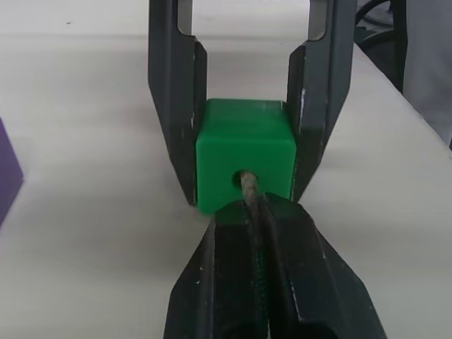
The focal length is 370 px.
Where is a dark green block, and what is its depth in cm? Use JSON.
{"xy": [247, 165], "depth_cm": 10.4}
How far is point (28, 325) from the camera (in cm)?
9.3
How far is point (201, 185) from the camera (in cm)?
10.8
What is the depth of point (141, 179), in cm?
13.6
